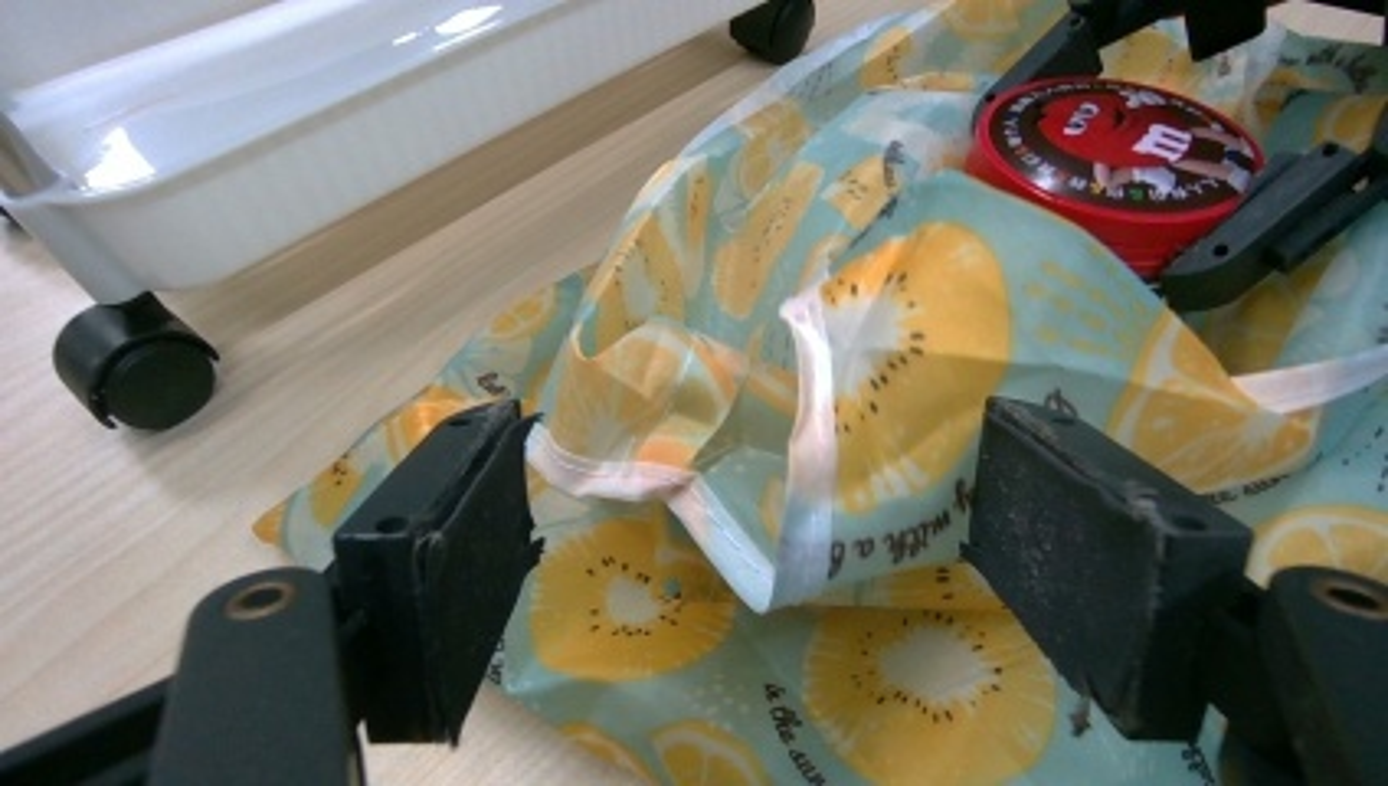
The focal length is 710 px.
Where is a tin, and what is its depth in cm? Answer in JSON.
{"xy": [1111, 149], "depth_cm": 16.5}
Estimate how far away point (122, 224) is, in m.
0.180
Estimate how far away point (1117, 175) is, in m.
0.160
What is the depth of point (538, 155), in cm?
30.9
